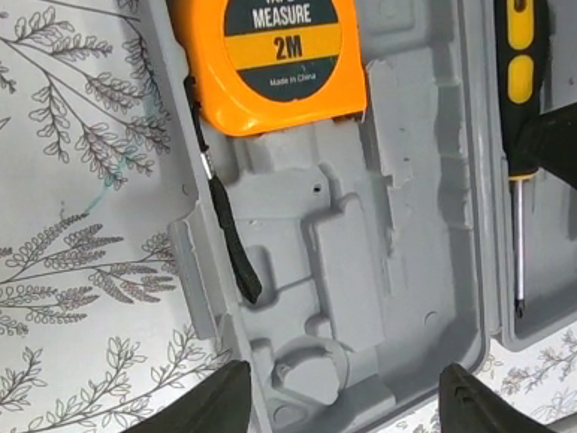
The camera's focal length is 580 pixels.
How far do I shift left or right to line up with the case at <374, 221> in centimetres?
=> With respect to the gripper tips, the lateral displacement of the case at <374, 221> is 1.1cm right.
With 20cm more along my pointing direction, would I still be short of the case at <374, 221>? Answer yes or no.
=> no
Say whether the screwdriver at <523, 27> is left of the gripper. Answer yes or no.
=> no
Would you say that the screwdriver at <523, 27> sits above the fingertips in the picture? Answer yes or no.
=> Yes.
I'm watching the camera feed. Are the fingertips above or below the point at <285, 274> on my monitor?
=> The fingertips appear below the point at <285, 274> in the picture.
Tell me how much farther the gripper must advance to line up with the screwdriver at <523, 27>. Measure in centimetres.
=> The forward offset of the screwdriver at <523, 27> from the gripper's fingertips along the gripper's axis is 15.4cm.
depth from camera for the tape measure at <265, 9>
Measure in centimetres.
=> As far as I can tell, the tape measure at <265, 9> is 17.6cm from the camera.
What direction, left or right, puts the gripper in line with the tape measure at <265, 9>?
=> Relative to my fingers, the tape measure at <265, 9> is on my left.
